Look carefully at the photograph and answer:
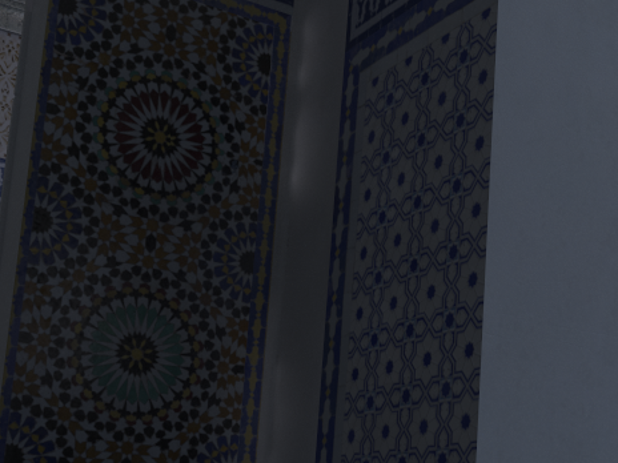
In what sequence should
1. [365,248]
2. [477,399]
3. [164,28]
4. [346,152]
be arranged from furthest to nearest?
[164,28] → [346,152] → [365,248] → [477,399]

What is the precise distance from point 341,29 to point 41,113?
1.05 feet

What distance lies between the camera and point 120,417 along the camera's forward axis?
1168 millimetres

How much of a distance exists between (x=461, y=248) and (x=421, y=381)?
117mm

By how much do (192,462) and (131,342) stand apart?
0.14 m

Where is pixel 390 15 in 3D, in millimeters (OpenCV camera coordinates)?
(80, -207, 1150)

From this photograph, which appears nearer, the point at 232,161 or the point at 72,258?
the point at 72,258

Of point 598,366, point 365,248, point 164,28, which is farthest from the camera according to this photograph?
point 164,28

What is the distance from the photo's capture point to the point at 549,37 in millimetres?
717

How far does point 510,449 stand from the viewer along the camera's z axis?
0.64 metres

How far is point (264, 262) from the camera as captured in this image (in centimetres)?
128

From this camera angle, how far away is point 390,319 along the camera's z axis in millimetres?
1034

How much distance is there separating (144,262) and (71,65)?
21cm

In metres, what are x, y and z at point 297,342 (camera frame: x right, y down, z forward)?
(-0.01, 0.12, 1.22)

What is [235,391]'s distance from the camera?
123cm

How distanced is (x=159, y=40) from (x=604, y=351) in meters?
0.73

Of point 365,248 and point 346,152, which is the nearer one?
point 365,248

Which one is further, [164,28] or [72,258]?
[164,28]

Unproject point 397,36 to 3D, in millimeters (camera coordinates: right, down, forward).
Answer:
(85, -183, 1128)

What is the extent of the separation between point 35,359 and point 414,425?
39 centimetres

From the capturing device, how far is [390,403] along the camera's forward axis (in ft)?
3.30

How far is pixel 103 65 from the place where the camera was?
48.9 inches

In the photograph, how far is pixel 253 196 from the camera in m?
1.29
